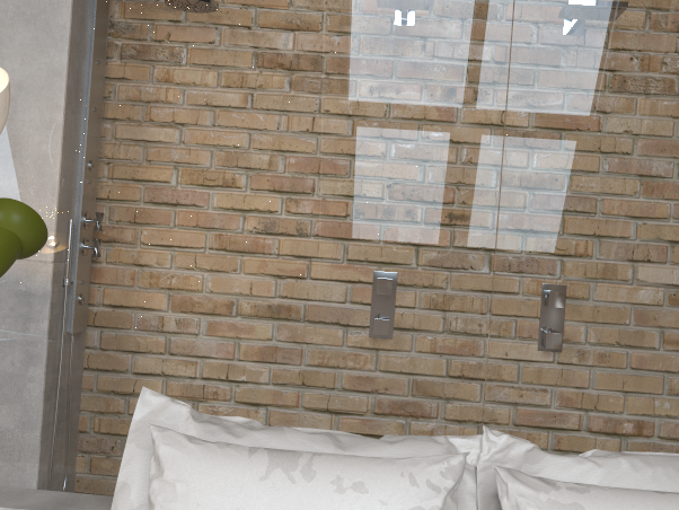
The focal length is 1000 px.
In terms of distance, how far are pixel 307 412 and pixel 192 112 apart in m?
0.87

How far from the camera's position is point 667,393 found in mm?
2642

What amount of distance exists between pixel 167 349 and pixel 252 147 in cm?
59

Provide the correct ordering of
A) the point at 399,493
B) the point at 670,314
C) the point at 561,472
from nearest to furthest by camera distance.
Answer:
the point at 399,493
the point at 561,472
the point at 670,314

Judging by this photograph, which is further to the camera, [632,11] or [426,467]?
[632,11]

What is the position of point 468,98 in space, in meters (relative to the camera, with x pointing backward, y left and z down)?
(-2.67, -0.34, -0.42)

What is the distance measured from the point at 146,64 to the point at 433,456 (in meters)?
1.31

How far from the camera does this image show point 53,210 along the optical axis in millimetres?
2731

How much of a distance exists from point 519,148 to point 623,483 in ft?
2.97

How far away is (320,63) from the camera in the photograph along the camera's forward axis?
269 centimetres

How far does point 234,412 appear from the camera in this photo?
2702 millimetres

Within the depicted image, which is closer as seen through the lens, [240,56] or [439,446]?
[439,446]

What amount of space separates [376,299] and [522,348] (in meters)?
0.41

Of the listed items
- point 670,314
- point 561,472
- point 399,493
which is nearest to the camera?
point 399,493

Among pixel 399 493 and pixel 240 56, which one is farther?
pixel 240 56

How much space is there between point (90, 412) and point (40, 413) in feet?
0.46

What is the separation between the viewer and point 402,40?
2686 millimetres

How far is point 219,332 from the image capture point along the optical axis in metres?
2.70

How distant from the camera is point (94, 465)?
2.72 meters

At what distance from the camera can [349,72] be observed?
269 centimetres

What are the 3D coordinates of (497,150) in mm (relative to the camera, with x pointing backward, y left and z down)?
(-2670, -422, -278)

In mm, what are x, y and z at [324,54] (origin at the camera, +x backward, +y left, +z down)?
(-2696, 41, -539)

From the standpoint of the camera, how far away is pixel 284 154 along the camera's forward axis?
8.86 feet
